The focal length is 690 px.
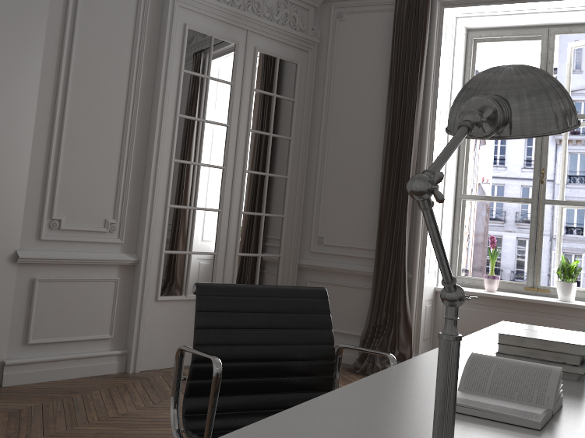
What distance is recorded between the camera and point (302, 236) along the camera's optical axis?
20.0ft

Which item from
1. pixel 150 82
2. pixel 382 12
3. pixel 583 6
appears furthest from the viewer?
pixel 382 12

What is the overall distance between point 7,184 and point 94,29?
46.5 inches

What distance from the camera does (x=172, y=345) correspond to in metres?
5.15

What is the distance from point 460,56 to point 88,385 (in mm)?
4020

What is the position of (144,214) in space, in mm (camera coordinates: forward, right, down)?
(4903, -1037, -37)

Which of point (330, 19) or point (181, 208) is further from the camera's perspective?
point (330, 19)

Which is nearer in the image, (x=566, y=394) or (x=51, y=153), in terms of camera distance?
(x=566, y=394)

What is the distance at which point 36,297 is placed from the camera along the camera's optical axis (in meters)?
4.44

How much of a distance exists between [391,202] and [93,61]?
2.54 m

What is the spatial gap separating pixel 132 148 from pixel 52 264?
0.94m

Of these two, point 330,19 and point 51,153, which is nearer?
point 51,153

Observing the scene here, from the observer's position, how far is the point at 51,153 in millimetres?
4432

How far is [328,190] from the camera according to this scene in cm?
599

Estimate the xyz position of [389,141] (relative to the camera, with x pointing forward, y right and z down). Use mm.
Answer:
(5615, 796, -635)

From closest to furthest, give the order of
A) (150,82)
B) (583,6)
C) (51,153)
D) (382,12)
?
(51,153), (150,82), (583,6), (382,12)

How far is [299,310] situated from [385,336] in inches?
131

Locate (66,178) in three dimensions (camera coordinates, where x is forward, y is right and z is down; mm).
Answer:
(4533, -1461, -266)

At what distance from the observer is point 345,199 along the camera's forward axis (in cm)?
591

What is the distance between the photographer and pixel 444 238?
5.92 m

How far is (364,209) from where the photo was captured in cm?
582

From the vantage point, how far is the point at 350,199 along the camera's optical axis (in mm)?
5883

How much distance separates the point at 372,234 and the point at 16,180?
2.81 meters
